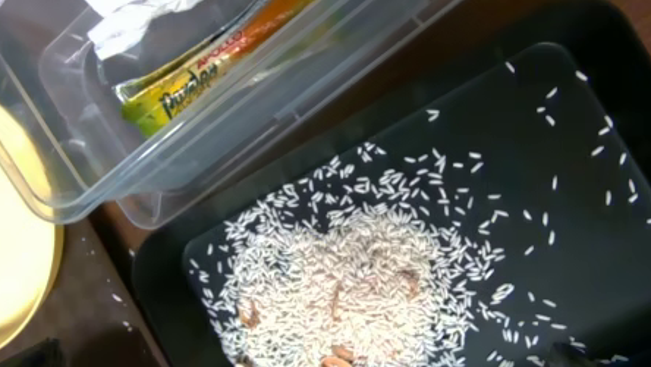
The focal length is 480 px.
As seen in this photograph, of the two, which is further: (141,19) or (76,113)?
(76,113)

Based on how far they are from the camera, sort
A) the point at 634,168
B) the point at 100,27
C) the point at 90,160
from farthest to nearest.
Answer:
the point at 90,160
the point at 100,27
the point at 634,168

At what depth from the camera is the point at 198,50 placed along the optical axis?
270 millimetres

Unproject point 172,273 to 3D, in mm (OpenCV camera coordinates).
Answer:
(-93, 55, 281)

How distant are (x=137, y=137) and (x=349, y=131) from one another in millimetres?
131

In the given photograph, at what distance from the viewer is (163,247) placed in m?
0.275

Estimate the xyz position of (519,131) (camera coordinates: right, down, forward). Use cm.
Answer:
(10.1, -2.7, 25.5)

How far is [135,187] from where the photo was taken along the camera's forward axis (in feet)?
0.680

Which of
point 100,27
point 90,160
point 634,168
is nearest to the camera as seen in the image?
point 634,168

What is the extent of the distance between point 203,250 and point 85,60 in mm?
144

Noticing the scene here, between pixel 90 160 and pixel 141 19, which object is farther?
pixel 90 160

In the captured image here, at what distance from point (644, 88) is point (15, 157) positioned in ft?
0.925

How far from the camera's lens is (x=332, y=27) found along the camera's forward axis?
7.57 inches

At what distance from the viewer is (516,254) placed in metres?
0.254

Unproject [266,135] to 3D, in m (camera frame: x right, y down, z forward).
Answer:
(-0.035, -0.027, 0.275)

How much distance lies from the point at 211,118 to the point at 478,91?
147mm

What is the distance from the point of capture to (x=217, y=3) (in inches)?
10.85

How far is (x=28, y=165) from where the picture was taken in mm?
202

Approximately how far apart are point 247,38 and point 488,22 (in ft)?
0.421

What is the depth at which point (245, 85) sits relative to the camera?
0.181 metres

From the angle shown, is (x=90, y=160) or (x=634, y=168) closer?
(x=634, y=168)

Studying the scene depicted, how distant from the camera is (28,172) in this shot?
7.81 inches

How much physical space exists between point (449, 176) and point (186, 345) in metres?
0.176
